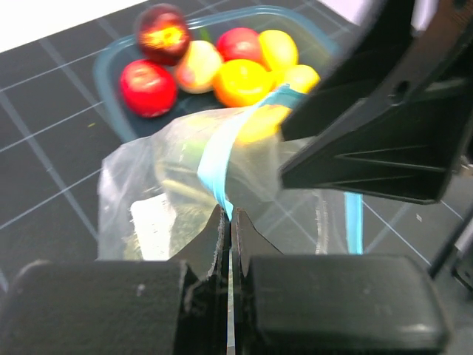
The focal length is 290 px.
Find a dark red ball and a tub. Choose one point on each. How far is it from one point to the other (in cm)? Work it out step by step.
Dark red ball: pixel (163, 33), depth ≈ 36.6 cm
Tub: pixel (107, 82), depth ≈ 38.0 cm
Offset in the image plane ≈ 9.7 cm
Depth offset = 38.0 - 36.6 = 1.4 cm
Distance = √(offset in the image plane² + depth offset²) = √(9.7² + 1.4²) = 9.8 cm
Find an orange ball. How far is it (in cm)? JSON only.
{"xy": [240, 82], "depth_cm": 41.5}
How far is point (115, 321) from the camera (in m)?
0.030
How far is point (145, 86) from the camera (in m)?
0.397
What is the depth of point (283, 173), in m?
0.157
